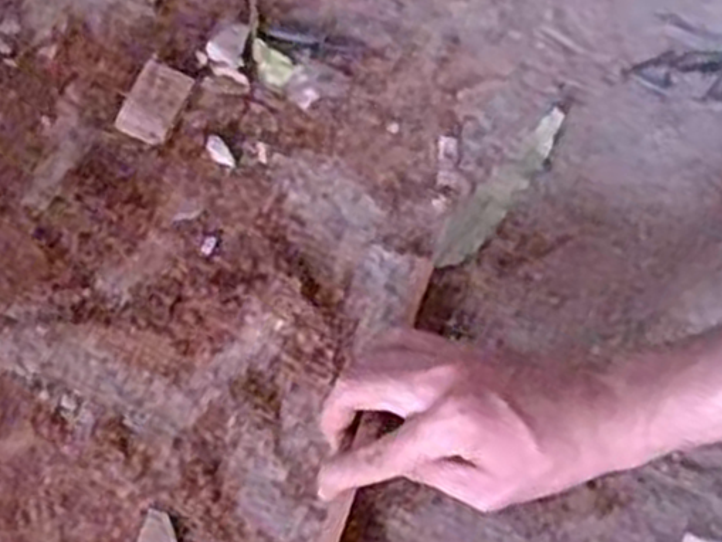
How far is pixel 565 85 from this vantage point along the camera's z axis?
2.164 ft

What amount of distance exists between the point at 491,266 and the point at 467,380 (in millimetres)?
123

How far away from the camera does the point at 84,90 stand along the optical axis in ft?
2.090

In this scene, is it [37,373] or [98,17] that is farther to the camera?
[98,17]

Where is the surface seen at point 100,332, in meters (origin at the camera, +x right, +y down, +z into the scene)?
(-0.144, 0.034, 0.586)

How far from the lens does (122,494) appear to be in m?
0.553

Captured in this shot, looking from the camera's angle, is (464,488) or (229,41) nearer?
(464,488)

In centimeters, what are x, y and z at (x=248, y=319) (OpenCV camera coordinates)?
(-6.2, 2.7, 59.0)

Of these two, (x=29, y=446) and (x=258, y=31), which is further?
(x=258, y=31)

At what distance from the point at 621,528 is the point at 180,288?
0.268 metres

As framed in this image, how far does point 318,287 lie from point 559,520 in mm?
179

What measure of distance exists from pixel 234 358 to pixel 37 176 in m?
0.157

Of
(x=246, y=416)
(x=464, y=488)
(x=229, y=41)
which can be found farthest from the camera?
(x=229, y=41)

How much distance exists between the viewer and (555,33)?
67.6 centimetres

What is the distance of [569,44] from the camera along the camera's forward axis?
67.3 cm

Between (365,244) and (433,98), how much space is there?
0.105 meters

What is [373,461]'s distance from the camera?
1.687ft

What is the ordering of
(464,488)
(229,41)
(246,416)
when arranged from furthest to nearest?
(229,41)
(246,416)
(464,488)

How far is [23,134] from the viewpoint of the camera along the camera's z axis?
0.624m

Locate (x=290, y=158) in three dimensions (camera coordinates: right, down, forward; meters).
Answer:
(-0.041, -0.065, 0.630)

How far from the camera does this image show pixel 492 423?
19.35 inches

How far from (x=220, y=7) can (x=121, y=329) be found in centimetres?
21.3

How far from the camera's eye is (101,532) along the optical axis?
1.787 feet
